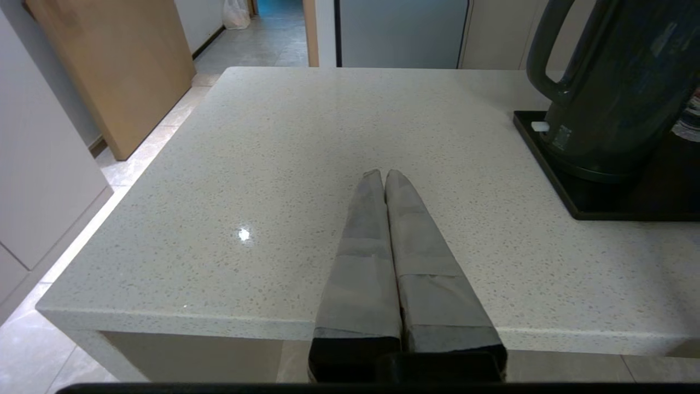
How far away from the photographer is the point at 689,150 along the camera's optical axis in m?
0.515

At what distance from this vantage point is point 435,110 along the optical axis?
24.71 inches

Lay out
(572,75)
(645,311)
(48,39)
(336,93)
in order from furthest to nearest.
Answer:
(48,39) → (336,93) → (572,75) → (645,311)

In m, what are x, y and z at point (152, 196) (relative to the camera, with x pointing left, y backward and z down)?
(0.259, -0.461, -0.007)

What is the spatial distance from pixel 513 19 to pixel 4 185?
235.1 centimetres

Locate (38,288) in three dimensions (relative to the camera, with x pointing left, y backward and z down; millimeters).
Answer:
(1339, -1502, 369)

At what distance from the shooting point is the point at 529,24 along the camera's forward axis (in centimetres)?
175.1

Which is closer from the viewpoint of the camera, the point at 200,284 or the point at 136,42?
the point at 200,284

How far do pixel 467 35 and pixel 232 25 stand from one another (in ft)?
11.179

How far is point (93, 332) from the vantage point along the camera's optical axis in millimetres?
375

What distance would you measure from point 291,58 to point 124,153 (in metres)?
1.931

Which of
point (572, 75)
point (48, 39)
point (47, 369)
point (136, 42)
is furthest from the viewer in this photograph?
point (136, 42)

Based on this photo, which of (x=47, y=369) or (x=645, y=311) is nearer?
(x=645, y=311)

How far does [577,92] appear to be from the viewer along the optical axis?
43.2cm

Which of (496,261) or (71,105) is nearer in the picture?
(496,261)

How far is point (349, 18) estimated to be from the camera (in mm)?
1725

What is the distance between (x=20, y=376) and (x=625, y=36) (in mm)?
1861

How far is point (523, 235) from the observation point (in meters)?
0.406

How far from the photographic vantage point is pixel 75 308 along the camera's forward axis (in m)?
0.349

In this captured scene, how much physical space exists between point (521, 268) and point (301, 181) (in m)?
0.287

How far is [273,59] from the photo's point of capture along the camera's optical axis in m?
3.462

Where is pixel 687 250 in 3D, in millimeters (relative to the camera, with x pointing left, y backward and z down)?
(-370, -386, 54)
